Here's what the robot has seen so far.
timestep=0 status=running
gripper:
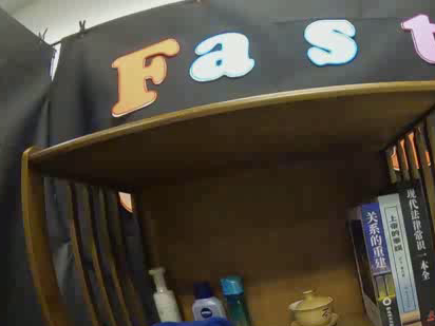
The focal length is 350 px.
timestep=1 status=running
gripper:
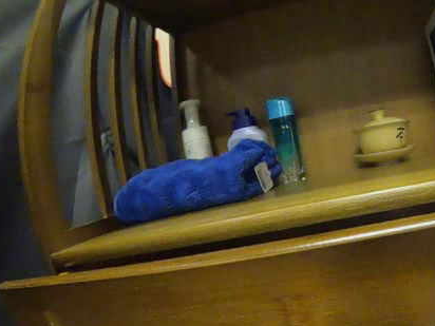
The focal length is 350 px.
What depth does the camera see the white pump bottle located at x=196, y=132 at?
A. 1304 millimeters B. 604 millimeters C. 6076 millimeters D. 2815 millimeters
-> B.
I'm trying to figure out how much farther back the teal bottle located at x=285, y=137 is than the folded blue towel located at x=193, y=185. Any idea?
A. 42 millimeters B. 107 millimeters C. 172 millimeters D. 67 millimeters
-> C.
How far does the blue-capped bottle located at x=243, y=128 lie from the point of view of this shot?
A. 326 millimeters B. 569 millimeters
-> B.
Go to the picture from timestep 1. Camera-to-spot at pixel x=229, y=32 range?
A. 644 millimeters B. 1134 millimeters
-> A.
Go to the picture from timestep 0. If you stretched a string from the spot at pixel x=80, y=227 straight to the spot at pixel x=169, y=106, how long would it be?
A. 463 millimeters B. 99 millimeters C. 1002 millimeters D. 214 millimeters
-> C.
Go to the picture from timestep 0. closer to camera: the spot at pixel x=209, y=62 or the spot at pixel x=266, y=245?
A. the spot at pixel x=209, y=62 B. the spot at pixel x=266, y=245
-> B.
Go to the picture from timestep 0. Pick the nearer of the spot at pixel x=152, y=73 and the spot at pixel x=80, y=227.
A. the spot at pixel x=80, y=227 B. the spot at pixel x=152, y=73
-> A.
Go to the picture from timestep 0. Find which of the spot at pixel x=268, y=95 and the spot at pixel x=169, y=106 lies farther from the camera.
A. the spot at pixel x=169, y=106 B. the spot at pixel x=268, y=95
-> A.
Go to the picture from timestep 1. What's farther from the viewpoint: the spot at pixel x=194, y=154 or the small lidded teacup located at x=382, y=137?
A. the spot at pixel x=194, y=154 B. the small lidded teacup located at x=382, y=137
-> A.
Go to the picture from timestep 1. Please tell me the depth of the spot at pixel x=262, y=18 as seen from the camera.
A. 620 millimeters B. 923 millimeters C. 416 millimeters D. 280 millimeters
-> A.
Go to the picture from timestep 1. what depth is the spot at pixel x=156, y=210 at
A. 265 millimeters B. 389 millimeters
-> B.
